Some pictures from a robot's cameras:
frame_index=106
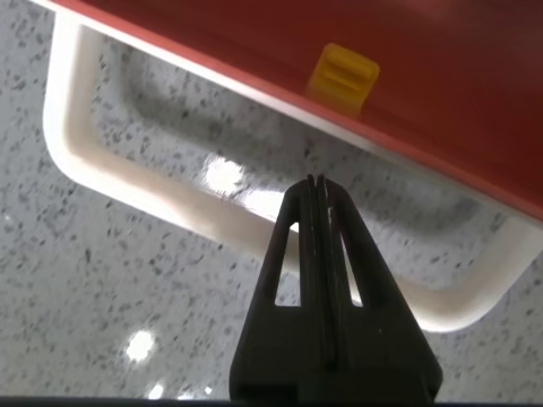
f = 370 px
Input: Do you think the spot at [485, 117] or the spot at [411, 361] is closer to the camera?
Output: the spot at [411, 361]
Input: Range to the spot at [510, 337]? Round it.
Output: 0.16m
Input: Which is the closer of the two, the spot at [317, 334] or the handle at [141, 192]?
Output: the spot at [317, 334]
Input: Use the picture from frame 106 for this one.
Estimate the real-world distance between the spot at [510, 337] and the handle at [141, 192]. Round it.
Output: 0.18m
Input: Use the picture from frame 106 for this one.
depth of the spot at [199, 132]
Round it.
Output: 0.15m
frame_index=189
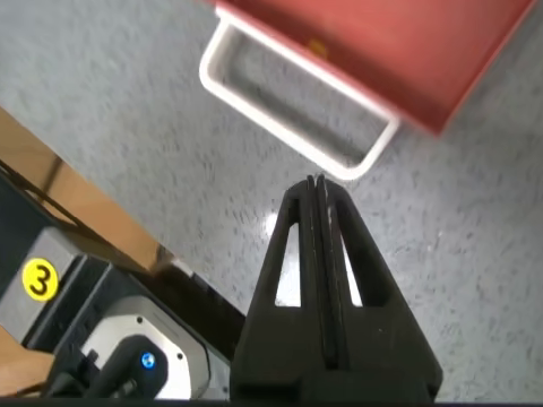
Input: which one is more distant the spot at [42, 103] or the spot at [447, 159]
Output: the spot at [42, 103]
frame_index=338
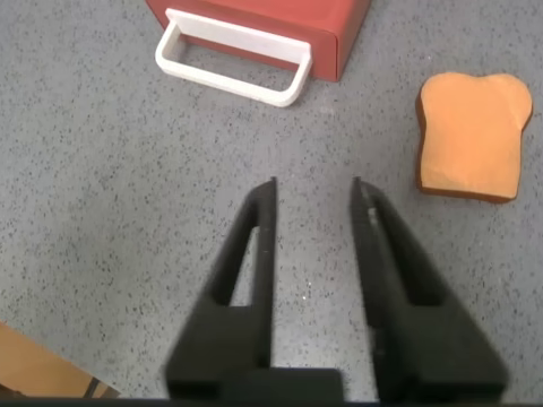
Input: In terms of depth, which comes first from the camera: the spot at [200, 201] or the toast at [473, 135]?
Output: the toast at [473, 135]
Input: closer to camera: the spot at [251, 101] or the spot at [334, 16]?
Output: the spot at [334, 16]
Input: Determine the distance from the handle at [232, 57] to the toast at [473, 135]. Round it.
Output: 0.25m
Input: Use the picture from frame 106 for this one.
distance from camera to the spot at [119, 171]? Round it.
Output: 0.15m
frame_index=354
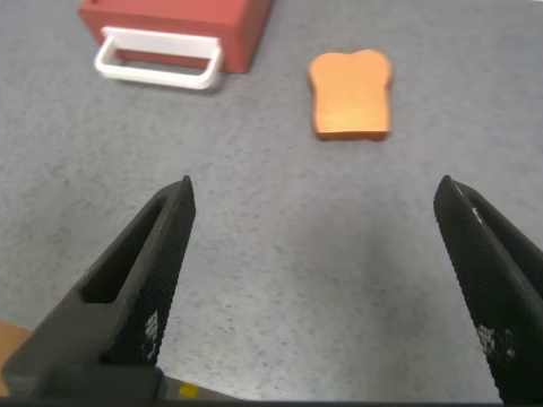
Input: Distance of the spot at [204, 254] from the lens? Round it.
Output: 0.38m
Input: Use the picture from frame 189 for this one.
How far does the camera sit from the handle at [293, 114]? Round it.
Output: 0.30m
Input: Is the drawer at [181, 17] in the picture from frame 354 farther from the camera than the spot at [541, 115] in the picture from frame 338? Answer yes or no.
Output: yes
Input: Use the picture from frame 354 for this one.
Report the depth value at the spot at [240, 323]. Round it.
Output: 0.35m
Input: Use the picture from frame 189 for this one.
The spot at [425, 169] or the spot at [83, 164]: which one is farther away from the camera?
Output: the spot at [83, 164]
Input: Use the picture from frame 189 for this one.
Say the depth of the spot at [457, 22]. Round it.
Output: 0.25m
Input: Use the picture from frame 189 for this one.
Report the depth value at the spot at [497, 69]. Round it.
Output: 0.25m
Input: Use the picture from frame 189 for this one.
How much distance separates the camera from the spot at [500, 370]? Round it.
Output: 0.26m
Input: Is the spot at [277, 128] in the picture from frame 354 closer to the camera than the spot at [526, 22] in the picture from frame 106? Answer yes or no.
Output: no
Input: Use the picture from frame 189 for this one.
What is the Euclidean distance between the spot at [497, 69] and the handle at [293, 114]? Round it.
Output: 0.15m
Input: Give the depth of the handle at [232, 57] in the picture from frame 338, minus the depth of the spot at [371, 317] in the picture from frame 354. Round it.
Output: 0.06m
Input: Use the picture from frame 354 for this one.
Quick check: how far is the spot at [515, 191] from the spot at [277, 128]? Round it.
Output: 0.26m
